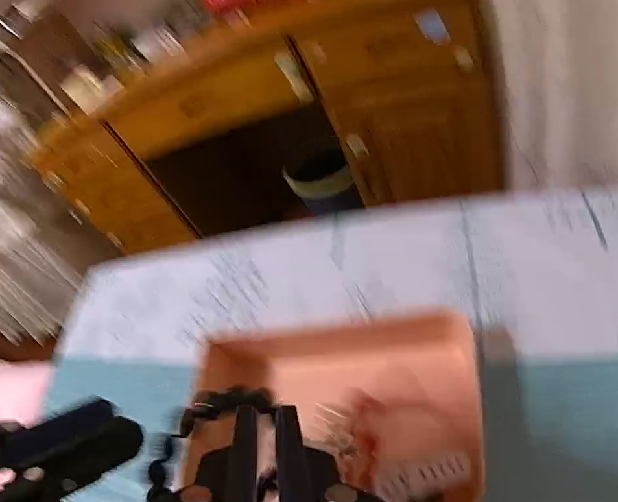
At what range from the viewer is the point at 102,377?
34.7 cm

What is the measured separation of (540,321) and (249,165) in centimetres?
123.3

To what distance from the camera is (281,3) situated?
30.60 inches

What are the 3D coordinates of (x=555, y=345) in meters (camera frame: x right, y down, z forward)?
(0.164, 0.054, 0.219)

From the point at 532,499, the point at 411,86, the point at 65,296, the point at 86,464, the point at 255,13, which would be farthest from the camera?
the point at 65,296

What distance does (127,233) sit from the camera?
3.794ft

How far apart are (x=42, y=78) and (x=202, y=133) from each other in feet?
2.236

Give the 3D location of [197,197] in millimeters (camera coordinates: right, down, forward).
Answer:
(-330, -166, 1152)

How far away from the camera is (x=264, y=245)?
376 mm

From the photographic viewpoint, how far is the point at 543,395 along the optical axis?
0.664 ft

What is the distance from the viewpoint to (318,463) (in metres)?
0.093

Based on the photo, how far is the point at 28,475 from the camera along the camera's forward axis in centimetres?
9.6

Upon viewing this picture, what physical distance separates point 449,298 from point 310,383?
0.117 meters

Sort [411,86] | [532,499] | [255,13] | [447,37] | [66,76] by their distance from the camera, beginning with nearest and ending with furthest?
[532,499], [447,37], [411,86], [255,13], [66,76]

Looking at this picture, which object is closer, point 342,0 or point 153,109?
point 342,0

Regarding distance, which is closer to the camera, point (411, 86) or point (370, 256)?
point (370, 256)

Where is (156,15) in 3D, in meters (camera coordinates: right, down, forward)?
(-0.475, -0.821, 1.099)

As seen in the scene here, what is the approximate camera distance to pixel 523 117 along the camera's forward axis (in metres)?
0.568

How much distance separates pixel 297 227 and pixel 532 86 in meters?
0.441

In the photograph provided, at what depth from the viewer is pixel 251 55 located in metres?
0.705

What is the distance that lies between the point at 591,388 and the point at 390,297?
0.161 meters

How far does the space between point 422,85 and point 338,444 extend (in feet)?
2.266
